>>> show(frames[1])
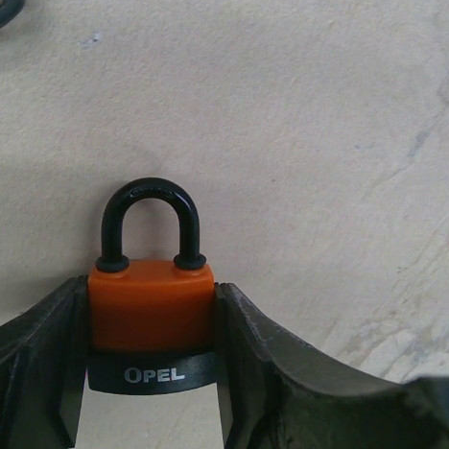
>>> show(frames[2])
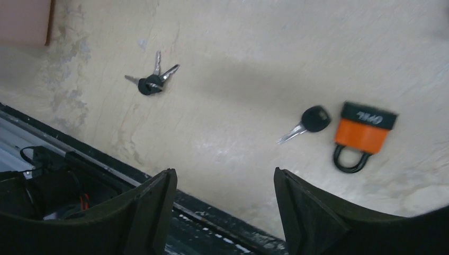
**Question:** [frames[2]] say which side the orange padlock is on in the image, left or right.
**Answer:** right

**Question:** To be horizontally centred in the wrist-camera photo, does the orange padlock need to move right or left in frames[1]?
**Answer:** right

